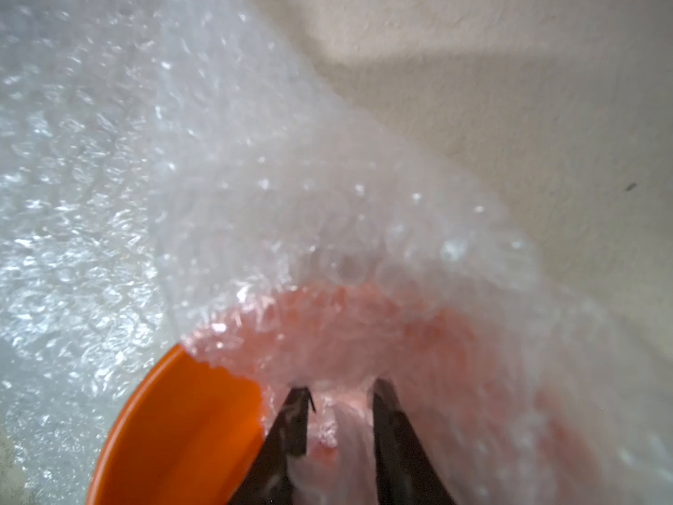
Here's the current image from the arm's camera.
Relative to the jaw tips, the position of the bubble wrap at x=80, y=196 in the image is higher.
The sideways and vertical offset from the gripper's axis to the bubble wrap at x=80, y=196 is 138 millimeters to the left and 30 millimeters up.
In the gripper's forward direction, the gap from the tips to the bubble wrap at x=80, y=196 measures 87 millimeters.
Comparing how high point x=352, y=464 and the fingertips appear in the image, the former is lower.
